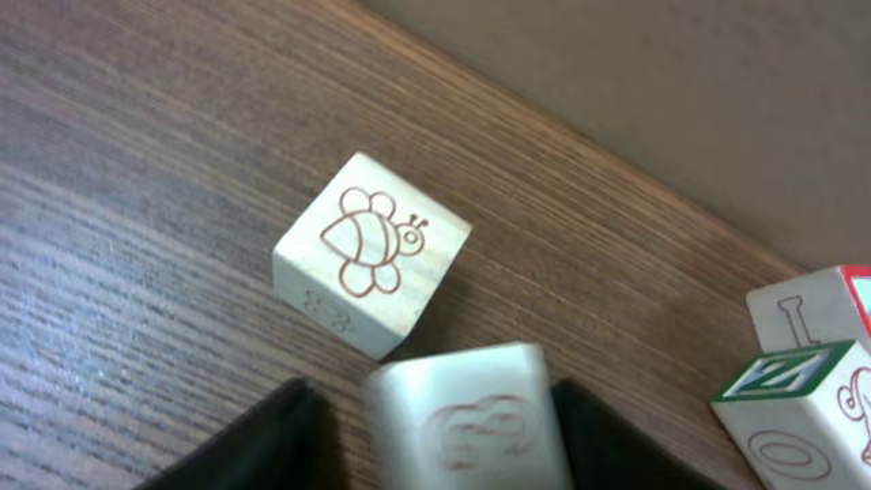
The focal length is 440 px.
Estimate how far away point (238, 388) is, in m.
0.099
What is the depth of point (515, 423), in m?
0.084
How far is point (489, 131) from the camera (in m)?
0.152
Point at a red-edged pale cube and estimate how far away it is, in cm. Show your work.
Pixel: (809, 311)
Opposite edges: (808, 273), (810, 344)
Apparent size = √((810 - 808)² + (344 - 273)²) = 71 px
Real size ≈ 2.1 cm
Depth = focal length · real size / apparent size = 440 · 2.1 / 71 = 13.0 cm
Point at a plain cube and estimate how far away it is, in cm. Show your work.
Pixel: (364, 253)
Opposite edges: (304, 213), (431, 298)
Apparent size = √((431 - 304)² + (298 - 213)²) = 153 px
Real size ≈ 3.1 cm
Depth = focal length · real size / apparent size = 440 · 3.1 / 153 = 8.9 cm
